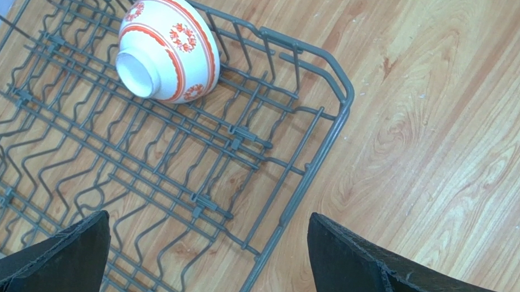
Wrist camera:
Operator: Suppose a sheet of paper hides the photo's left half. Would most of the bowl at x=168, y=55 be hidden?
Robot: yes
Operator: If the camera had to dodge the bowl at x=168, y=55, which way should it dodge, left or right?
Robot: right
